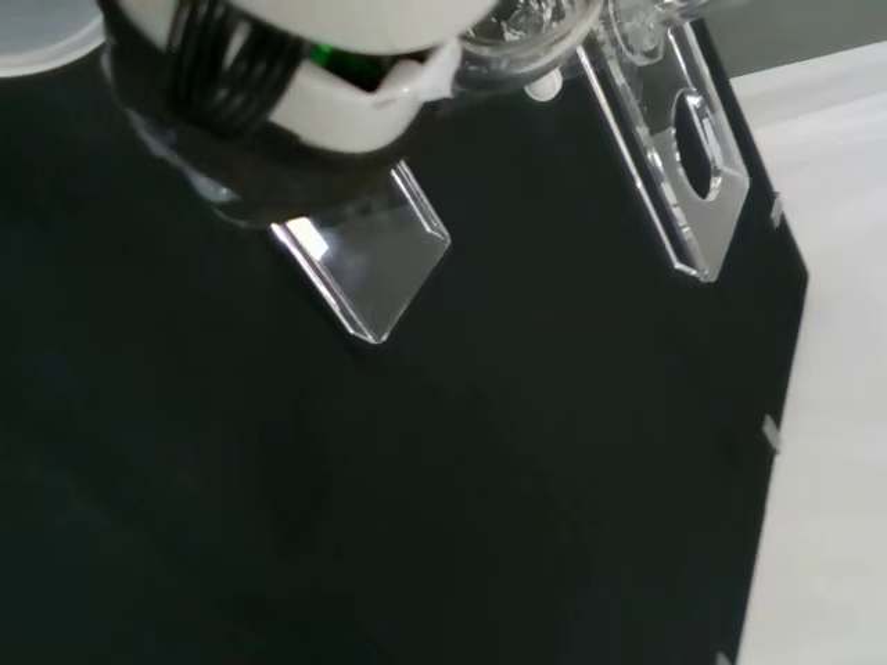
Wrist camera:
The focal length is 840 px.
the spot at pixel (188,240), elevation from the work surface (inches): 0.0
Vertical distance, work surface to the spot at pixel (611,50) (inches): 7.0
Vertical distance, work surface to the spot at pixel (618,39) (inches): 7.1
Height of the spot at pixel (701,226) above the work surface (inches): 7.3
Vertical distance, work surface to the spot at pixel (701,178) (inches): 7.2
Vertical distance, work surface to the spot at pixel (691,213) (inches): 7.2
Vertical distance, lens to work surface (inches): 12.5
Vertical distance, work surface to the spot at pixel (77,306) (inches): 0.0
